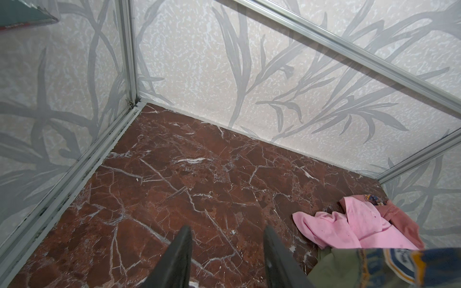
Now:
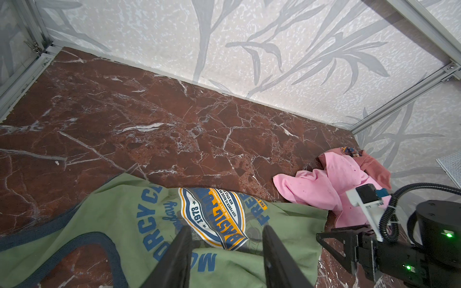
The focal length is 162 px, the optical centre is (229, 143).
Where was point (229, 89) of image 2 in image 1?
[256, 134]
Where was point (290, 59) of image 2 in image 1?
[308, 114]
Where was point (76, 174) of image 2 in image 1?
[147, 189]
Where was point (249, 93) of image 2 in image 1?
[273, 138]
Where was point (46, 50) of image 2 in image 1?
[136, 104]
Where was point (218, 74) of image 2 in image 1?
[248, 122]
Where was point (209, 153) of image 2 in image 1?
[237, 185]
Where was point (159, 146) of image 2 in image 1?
[201, 175]
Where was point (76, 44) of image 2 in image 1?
[154, 100]
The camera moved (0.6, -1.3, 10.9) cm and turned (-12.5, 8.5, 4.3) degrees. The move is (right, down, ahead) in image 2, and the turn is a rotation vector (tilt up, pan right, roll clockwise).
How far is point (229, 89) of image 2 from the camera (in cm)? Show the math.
In image 1: (256, 134)
Lens distortion: small
Without the rotation = (256, 134) rotated by (12.5, -8.5, -4.3) degrees = (230, 97)
Disparity in y = 97 - 89 = 8 px, too small to triangulate
Estimated depth ≈ 59.2 cm
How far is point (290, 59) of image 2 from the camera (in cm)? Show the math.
In image 1: (308, 114)
Lens distortion: small, but non-square pixels can throw off triangulation
Estimated depth ≈ 52.2 cm
